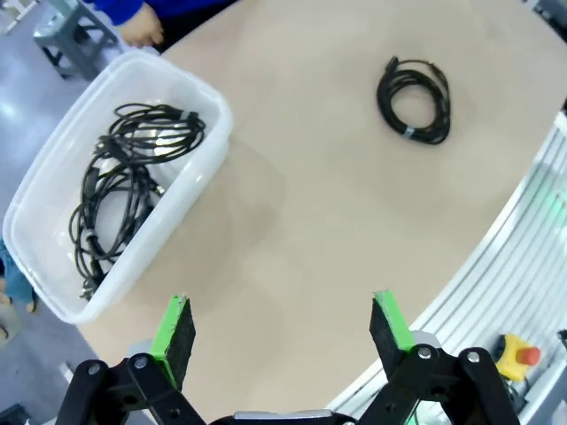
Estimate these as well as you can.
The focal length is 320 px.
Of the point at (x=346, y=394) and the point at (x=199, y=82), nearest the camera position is the point at (x=199, y=82).
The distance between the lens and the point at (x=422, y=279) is 41.6 cm.
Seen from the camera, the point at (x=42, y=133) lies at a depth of 145.3 cm.
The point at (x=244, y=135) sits 45.9 cm from the camera.
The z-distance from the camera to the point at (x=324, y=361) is 40.1 cm.
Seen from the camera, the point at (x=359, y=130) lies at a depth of 45.5 cm.
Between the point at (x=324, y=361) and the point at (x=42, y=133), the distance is 191.9 cm.
